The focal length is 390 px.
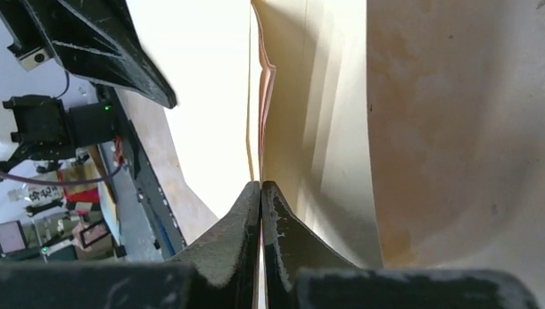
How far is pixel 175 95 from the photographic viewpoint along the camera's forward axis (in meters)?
0.202

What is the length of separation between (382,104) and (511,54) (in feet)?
0.149

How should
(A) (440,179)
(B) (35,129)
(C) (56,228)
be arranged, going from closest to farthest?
(A) (440,179), (B) (35,129), (C) (56,228)

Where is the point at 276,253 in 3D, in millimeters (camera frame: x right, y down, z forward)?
(1, 21, 83)

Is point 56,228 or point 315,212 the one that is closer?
point 315,212

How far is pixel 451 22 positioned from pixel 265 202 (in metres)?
0.074

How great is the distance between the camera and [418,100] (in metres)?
0.119

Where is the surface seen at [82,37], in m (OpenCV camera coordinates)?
(-0.106, -0.065, 0.212)

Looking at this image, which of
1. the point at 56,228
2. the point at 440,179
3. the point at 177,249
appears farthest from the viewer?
the point at 56,228

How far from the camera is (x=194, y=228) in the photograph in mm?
385

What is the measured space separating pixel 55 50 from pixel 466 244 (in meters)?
0.226

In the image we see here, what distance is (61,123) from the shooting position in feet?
1.746

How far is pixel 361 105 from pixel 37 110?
0.529 meters

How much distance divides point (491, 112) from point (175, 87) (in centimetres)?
14.6

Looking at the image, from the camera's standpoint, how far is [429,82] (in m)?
0.114

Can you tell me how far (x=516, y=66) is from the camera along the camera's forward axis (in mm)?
92

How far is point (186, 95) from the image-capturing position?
18.7 centimetres

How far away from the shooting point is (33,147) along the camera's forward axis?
0.505 m

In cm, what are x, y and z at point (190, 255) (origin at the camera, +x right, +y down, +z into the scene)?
(-1.7, 2.1, 8.1)

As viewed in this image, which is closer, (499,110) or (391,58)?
(499,110)

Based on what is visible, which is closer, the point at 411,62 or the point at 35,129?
the point at 411,62

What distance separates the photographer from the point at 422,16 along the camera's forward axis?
0.361ft
